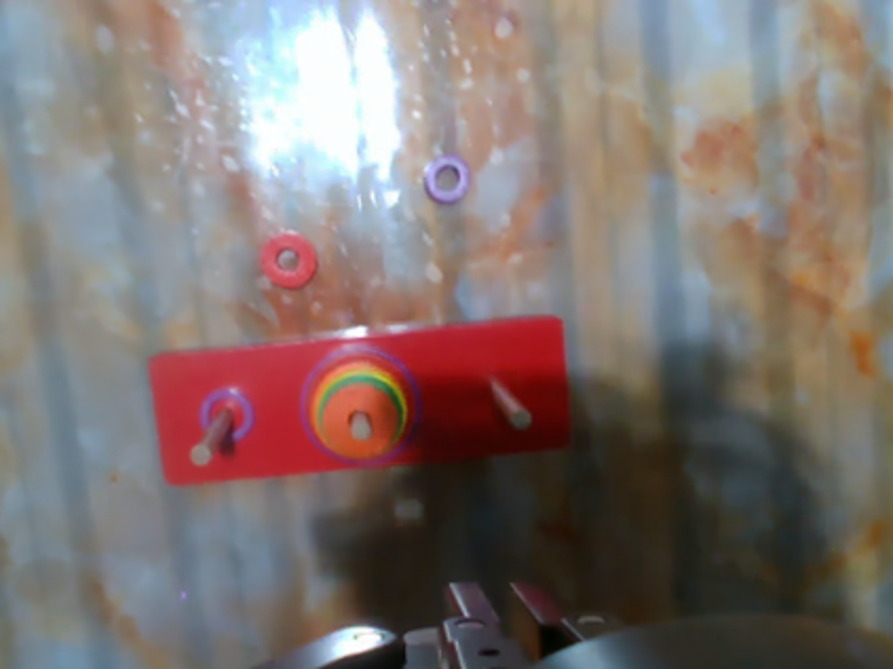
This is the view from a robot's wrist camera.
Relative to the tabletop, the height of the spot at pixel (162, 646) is 0 mm.
